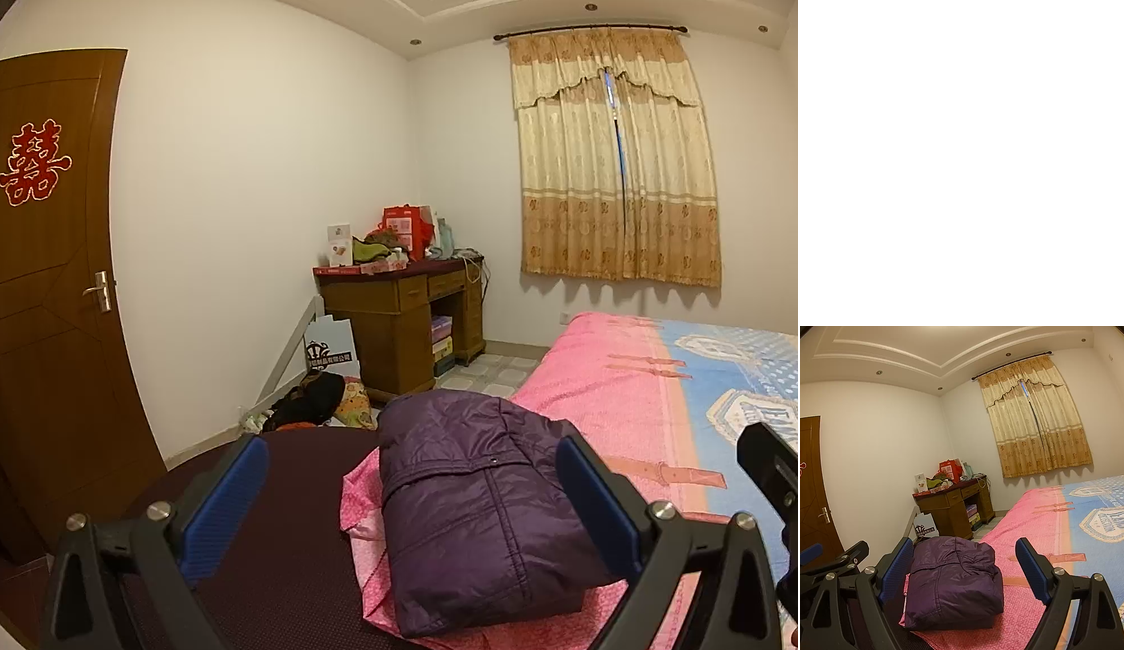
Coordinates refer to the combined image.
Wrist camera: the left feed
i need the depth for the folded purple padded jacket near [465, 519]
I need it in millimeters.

253mm, roughly.

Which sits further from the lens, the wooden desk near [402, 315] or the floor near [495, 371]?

The floor lies farther out.

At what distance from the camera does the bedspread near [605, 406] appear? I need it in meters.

Approximately 0.615m.

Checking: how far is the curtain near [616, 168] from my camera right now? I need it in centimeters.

Depth: 179.3cm.

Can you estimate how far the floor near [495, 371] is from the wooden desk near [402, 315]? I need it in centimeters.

Roughly 93.5cm in a straight line.

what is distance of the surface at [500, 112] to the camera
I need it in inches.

86.8in.

